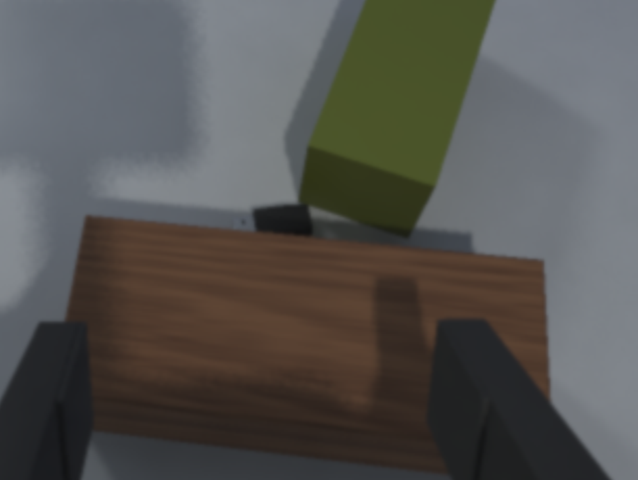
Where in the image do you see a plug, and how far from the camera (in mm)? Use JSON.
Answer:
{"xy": [278, 220], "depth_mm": 251}

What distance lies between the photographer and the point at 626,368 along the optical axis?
252 millimetres

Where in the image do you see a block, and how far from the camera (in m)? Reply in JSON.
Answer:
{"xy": [286, 337], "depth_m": 0.193}

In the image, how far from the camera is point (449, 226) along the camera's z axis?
0.265 metres

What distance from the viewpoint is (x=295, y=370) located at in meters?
0.190

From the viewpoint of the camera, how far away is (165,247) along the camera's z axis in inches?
7.80

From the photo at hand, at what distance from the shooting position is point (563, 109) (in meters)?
0.286

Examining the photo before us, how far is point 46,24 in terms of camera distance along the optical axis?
0.922 ft

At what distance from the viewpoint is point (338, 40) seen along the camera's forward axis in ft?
0.950

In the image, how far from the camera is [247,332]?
0.629 feet
